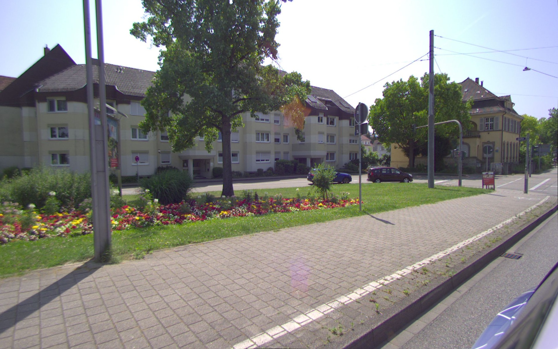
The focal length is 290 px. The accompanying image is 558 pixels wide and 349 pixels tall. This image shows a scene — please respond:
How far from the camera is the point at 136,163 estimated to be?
107ft

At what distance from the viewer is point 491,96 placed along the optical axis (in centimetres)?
4421

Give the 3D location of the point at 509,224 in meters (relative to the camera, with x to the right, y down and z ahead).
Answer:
(5.95, 1.30, 7.31)

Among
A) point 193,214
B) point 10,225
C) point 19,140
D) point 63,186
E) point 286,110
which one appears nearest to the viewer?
point 10,225

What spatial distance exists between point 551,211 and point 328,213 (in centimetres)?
840

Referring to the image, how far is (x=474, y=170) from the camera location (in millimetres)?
38073

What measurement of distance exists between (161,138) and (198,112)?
2078 centimetres

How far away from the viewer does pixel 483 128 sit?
4420cm

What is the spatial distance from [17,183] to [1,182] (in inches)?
50.1

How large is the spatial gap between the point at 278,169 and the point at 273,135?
4997mm

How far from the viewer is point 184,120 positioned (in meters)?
15.8

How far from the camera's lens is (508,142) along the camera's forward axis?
4411 centimetres

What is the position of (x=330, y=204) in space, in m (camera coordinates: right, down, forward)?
(1.88, 1.10, 9.84)

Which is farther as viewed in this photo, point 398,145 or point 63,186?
point 398,145

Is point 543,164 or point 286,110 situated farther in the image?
point 543,164

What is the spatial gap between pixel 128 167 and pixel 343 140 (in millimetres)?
31215

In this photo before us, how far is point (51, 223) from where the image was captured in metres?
5.64

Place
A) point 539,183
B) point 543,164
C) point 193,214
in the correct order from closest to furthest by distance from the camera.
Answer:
point 193,214, point 539,183, point 543,164

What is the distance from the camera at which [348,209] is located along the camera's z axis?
28.9 ft

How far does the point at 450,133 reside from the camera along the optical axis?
46.4 metres

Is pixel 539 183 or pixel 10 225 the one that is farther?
pixel 539 183

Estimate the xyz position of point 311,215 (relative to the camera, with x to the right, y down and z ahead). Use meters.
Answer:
(0.93, 1.12, 7.49)

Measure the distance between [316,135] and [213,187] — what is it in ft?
65.6
